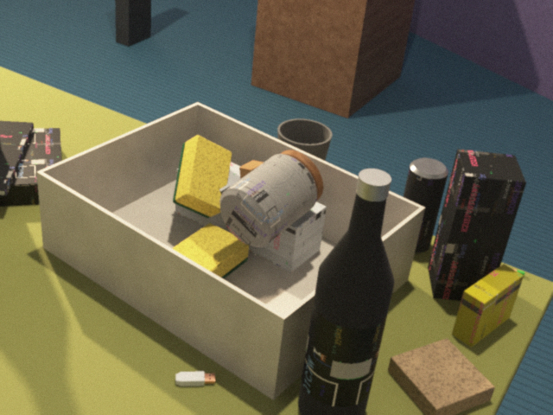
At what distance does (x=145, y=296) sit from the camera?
3.196 feet

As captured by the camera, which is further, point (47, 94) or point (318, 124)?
point (47, 94)

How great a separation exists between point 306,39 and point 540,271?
1.380 metres

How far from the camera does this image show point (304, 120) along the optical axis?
1.221 metres

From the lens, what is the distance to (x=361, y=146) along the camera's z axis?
322.8 centimetres

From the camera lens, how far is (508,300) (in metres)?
1.016

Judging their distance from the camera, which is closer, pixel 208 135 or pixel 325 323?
pixel 325 323

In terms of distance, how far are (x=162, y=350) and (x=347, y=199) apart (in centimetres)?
33.6

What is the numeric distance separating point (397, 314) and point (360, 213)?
33.8 centimetres

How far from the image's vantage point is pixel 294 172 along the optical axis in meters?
1.009

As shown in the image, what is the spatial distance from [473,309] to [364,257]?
0.281 meters

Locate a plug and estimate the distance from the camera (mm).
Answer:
[194,379], 899 mm

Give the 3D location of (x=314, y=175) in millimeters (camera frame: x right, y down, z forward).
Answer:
(49, -42, 1029)

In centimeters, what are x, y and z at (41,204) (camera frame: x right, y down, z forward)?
(-30.6, -0.4, 104.2)

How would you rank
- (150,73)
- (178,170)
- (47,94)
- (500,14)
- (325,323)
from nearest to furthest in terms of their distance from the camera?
1. (325,323)
2. (178,170)
3. (47,94)
4. (150,73)
5. (500,14)

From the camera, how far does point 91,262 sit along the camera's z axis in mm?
1022

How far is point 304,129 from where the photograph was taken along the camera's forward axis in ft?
4.027

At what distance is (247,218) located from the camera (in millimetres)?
986

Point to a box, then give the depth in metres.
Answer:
(486, 304), 0.966 metres
